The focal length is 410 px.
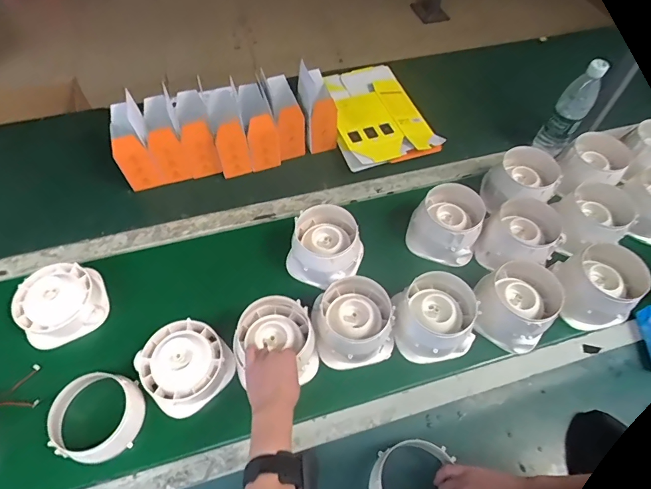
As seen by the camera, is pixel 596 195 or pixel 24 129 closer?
pixel 596 195

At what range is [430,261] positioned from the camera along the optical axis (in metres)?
0.806

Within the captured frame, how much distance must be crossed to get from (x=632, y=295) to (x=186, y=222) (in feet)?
2.783

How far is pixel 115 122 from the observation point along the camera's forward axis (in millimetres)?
821

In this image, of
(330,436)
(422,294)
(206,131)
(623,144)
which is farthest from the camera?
(623,144)

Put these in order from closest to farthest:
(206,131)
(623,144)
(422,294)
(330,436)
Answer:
(330,436) < (422,294) < (206,131) < (623,144)

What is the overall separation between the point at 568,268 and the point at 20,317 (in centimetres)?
95.3

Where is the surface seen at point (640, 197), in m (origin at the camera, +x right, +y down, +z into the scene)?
(0.640, -0.095, 0.831)

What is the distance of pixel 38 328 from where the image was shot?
2.240 feet

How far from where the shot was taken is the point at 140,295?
753mm

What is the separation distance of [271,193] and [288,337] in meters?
0.359

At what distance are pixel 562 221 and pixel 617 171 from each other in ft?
0.515

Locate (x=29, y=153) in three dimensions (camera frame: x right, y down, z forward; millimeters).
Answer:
(-655, -201, 903)

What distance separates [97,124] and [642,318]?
1193 mm

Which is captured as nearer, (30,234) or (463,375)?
(463,375)

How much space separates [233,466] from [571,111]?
912mm

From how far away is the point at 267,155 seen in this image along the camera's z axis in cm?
88.5

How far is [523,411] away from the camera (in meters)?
0.654

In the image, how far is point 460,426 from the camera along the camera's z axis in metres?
0.640

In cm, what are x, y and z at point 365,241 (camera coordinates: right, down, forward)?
(8.2, -0.6, 84.3)

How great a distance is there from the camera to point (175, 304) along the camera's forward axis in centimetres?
75.5

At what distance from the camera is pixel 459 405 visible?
656mm

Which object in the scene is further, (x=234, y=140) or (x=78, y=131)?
(x=78, y=131)
